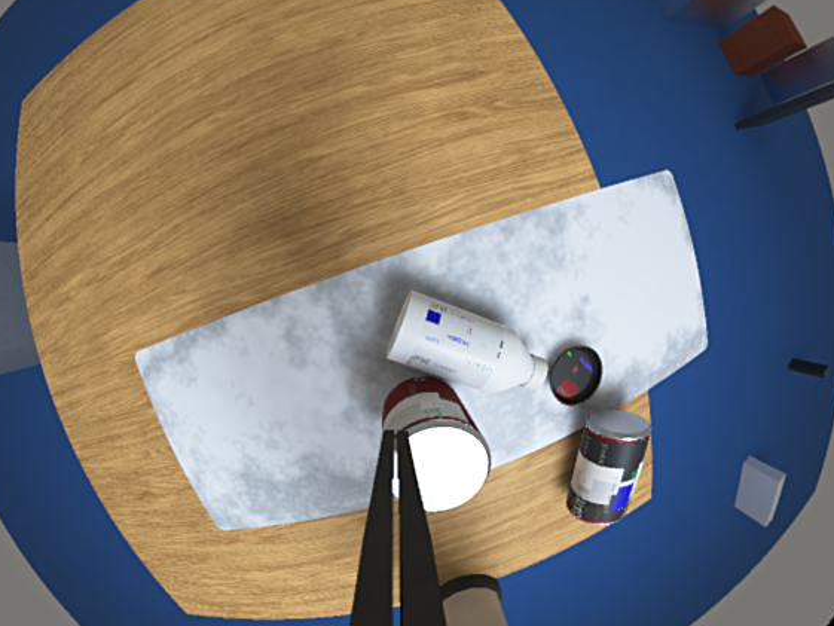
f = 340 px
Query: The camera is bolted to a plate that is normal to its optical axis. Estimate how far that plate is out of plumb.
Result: 82 degrees.
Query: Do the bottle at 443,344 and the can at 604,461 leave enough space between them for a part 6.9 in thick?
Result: No.
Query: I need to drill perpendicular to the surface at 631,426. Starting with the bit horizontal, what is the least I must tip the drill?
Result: 1 degree.
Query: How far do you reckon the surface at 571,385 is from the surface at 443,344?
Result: 6.6 in.
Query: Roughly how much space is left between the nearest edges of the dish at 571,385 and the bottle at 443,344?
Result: 0.9 in.
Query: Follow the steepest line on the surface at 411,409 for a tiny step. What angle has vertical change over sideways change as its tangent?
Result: 90 degrees.
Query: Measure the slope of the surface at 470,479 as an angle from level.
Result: 0 degrees.
